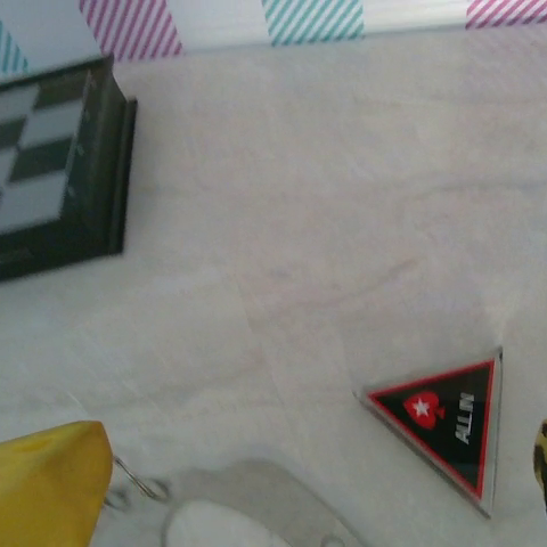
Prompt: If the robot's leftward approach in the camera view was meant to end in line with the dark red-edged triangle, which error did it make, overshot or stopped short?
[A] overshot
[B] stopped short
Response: [A] overshot

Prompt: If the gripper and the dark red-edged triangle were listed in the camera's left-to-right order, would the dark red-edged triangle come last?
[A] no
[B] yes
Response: [B] yes

